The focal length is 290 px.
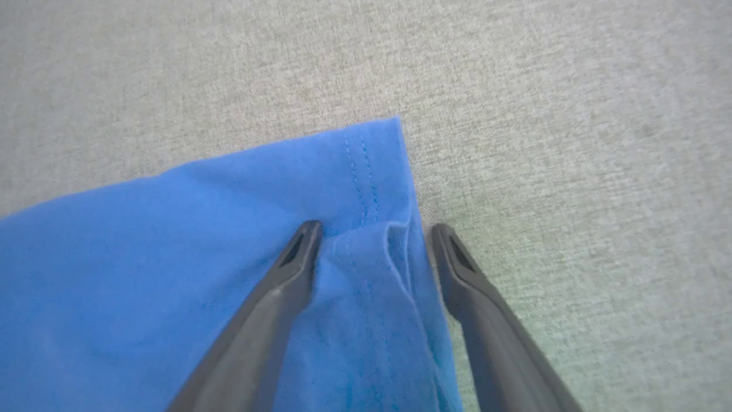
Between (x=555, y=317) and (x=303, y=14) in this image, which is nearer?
(x=555, y=317)

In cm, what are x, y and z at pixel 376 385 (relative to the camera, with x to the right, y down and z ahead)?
(0.4, 5.8, 9.2)

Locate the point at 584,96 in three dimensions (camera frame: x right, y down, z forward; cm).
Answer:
(7.6, -3.8, 9.7)

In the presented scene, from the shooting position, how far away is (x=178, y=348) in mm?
102

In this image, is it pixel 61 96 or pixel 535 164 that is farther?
pixel 61 96

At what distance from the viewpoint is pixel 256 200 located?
10.4 centimetres

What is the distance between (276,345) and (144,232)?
0.07 meters

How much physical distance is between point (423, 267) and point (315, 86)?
7.8 cm

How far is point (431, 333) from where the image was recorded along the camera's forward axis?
93mm

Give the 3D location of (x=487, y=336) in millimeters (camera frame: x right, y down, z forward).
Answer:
(28, 30, 65)

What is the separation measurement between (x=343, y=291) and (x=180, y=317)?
0.202ft

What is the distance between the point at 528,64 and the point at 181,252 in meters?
0.14

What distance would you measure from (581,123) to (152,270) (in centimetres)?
16.1

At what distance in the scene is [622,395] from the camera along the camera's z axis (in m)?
0.08

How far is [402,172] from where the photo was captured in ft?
0.32

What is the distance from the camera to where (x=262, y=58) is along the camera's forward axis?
0.380 feet

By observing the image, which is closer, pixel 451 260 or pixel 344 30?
pixel 451 260

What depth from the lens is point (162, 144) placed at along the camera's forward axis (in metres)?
0.12

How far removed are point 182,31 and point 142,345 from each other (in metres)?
0.13

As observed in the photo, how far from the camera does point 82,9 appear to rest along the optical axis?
0.14 meters

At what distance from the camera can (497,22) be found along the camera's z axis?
10.6 cm
